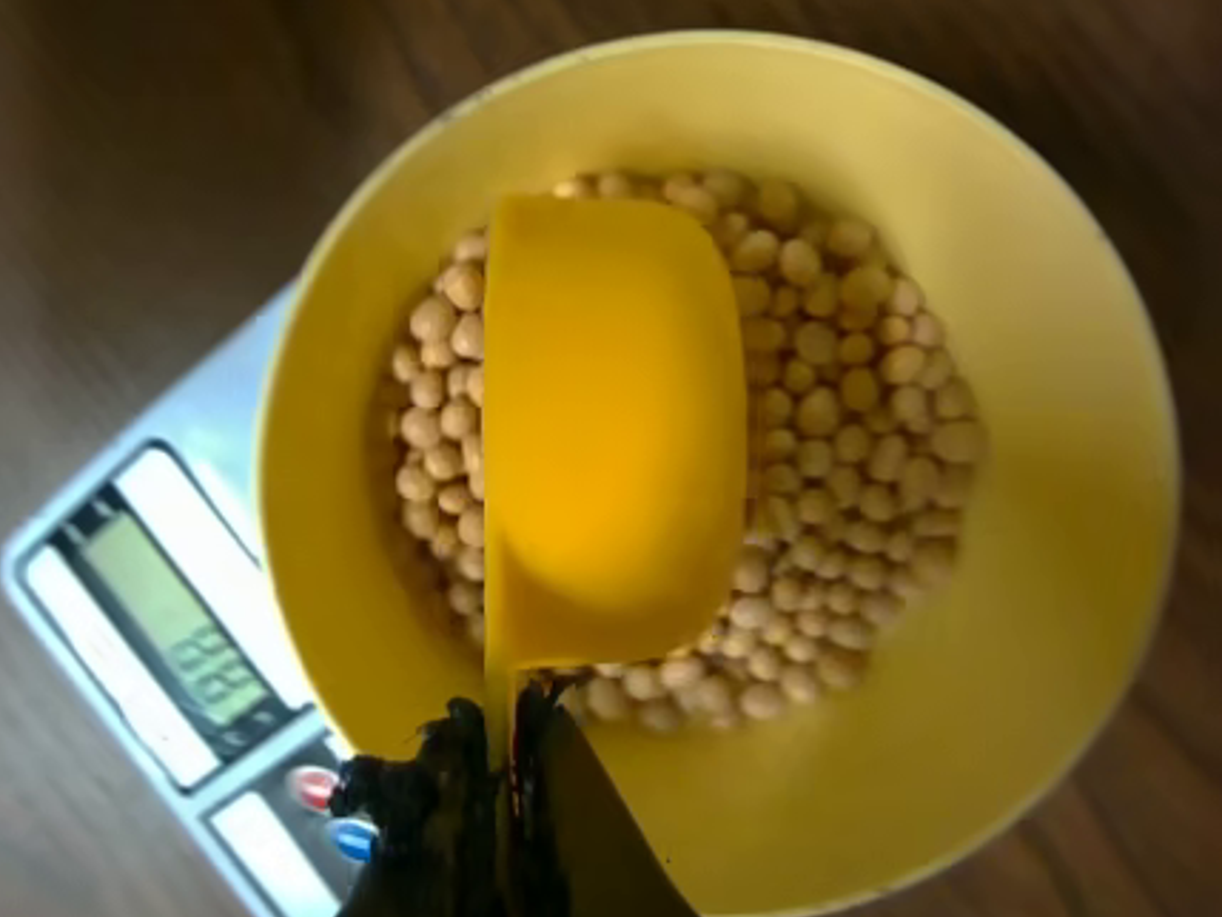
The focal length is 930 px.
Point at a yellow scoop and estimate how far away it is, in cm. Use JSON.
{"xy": [613, 422], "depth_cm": 9.9}
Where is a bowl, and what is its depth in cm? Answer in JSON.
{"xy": [804, 810], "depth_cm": 14.3}
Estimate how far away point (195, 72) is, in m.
0.209
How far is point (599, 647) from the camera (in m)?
0.102
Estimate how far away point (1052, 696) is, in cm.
13.1
